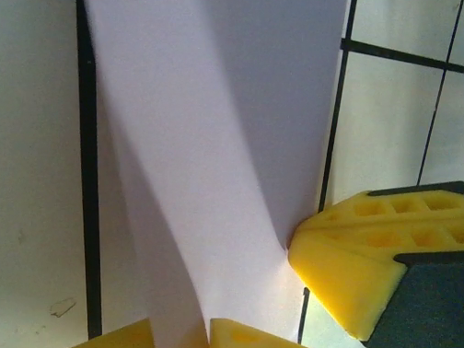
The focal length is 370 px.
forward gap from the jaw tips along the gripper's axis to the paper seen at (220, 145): 3 cm.
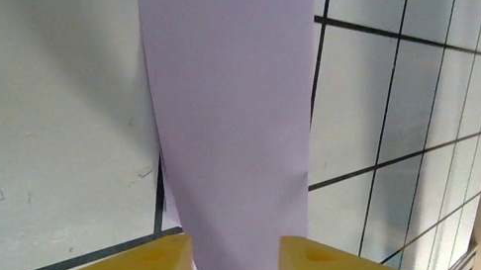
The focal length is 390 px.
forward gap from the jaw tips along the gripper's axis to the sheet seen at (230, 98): 9 cm.
